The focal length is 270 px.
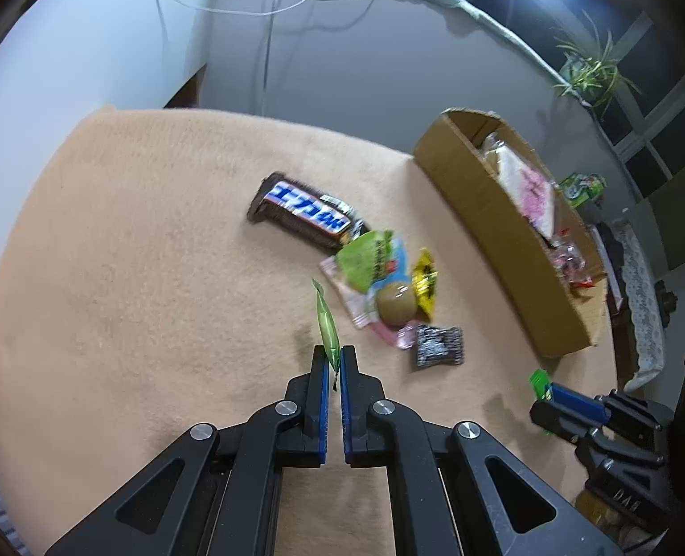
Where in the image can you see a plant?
(589, 72)

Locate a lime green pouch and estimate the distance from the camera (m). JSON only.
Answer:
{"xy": [368, 259], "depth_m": 0.165}

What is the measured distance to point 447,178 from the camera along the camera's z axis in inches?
9.07

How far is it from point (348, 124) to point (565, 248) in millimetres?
575

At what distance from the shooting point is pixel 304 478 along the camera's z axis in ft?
0.399

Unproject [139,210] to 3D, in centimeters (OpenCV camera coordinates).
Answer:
(-13.9, -4.7, 14.6)

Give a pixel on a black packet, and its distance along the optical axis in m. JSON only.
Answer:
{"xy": [440, 346], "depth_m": 0.174}

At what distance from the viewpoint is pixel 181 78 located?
1.167 ft

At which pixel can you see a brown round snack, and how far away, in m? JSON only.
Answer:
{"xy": [396, 301], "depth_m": 0.167}

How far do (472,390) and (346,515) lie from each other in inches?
5.00

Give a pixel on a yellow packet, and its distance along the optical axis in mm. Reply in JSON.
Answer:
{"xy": [425, 279], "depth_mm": 186}

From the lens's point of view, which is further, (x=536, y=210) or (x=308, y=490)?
(x=536, y=210)

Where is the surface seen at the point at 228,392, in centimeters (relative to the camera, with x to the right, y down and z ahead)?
(-6.1, 6.1, 12.9)

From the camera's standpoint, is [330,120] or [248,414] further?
[330,120]

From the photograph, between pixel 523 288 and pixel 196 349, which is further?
pixel 523 288

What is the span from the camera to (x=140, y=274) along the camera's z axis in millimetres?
134

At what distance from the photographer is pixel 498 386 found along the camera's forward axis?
189mm

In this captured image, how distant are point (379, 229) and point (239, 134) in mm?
142

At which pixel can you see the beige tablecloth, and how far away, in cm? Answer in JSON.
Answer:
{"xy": [139, 255], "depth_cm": 13.7}

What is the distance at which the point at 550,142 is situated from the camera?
56.0 centimetres

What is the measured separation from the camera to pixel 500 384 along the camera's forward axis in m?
0.190

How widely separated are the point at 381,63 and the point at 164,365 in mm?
645

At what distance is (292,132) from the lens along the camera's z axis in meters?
0.215
